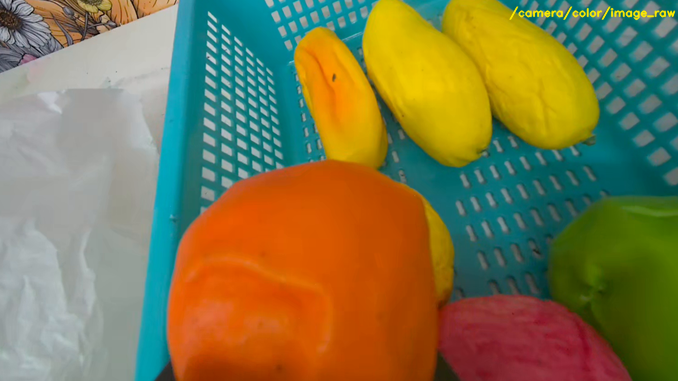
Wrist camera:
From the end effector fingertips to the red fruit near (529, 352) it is 92 millimeters.
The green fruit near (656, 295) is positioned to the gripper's right.
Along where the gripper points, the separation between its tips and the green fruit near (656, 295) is 12 millimeters.
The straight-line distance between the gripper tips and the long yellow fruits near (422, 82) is 140 millimeters.
